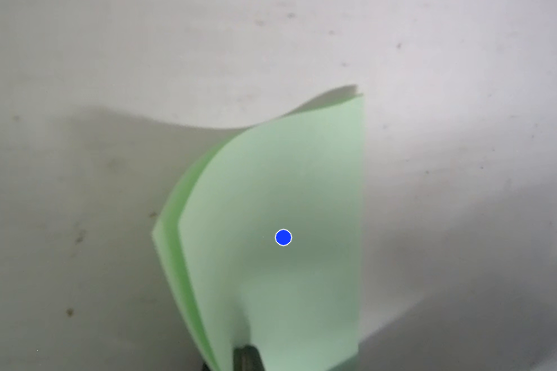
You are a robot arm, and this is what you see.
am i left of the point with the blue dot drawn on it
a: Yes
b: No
a
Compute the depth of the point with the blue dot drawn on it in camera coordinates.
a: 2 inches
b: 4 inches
b
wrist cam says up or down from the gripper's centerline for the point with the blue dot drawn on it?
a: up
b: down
a
